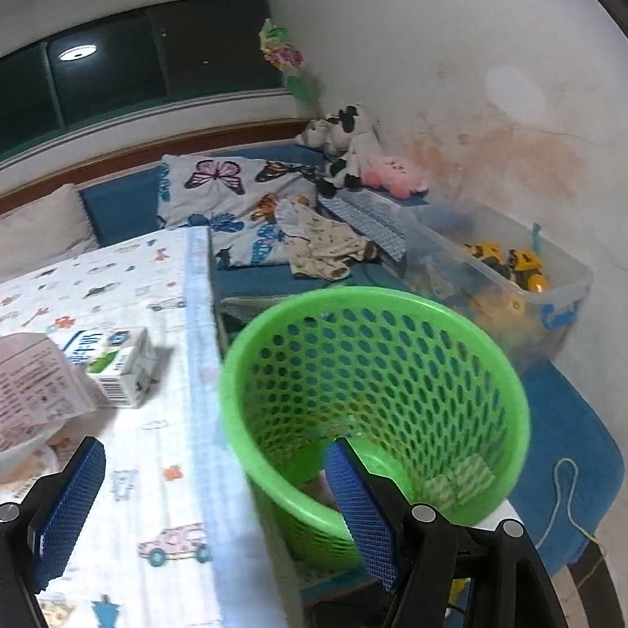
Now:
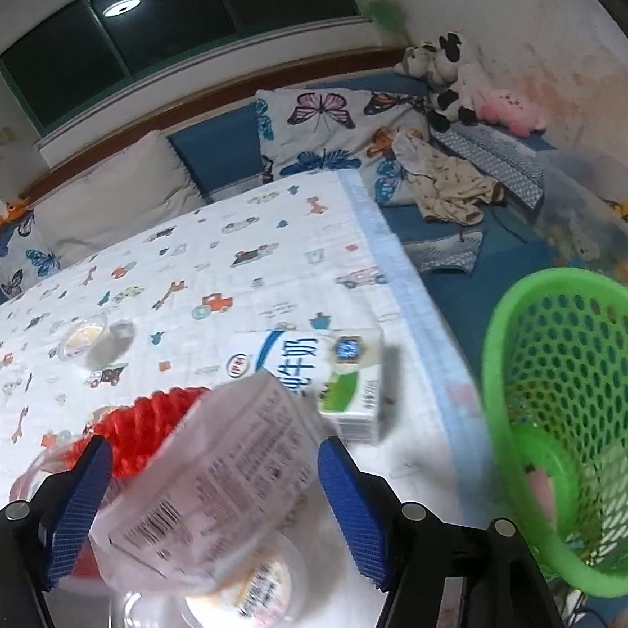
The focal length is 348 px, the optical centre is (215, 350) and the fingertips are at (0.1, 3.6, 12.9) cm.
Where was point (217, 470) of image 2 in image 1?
[1, 380]
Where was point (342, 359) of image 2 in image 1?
[112, 344]
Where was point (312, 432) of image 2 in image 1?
[78, 385]
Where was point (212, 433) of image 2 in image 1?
[1, 358]
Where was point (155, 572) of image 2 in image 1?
out of view
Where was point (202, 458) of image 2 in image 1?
out of view
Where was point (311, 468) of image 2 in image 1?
[73, 407]
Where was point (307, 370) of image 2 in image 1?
[90, 351]
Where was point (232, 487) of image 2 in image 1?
[10, 395]
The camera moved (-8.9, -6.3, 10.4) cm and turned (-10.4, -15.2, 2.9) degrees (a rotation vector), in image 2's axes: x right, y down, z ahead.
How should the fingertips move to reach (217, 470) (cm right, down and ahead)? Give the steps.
In image 1: (1, 380)
Lens distortion: large, but it has little effect on this depth
With the camera's turn undone = (1, 380) rotated by (10.4, 15.2, -2.9) degrees = (113, 324)
Shift in y = 324 − 470 = -146 px
Pixels from centre = 324 − 350 = -26 px
Depth = (focal length × move down − pixels from centre × move ahead) / shift = (348 × (-6.3) − (-26) × 10.4) / (-146) = (-2192.4 − (-270.4)) / (-146) = -1922 / (-146) = 13.2 cm
Right of the camera ≈ 0.1 cm
Down from the camera ≈ 4.8 cm
Offset = (right, down, depth) − fingertips = (0.1, 4.8, 13.2) − (0.1, 3.6, 12.9) = (0.0, 1.2, 0.3) cm
If I closed now, would that point be between the fingertips? maybe
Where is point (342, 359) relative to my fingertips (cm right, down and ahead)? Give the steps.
In image 1: (112, 344)
Lens distortion: too large to triangulate
Estimated depth ≈ 20.0 cm
Right of the camera ≈ 7.7 cm
Down from the camera ≈ 0.5 cm
Offset = (right, down, depth) − fingertips = (7.7, 0.5, 20.0) − (0.1, 3.6, 12.9) = (7.6, -3.1, 7.1) cm
If I closed now, would that point be between the fingertips? no
